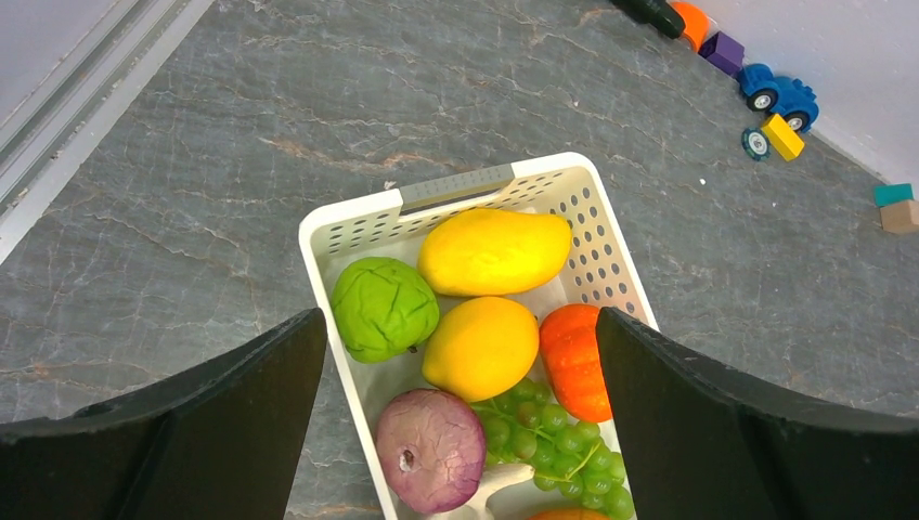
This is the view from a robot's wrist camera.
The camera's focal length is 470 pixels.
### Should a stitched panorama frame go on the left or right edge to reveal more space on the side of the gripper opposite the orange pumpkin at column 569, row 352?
left

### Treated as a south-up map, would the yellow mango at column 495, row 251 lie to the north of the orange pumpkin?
no

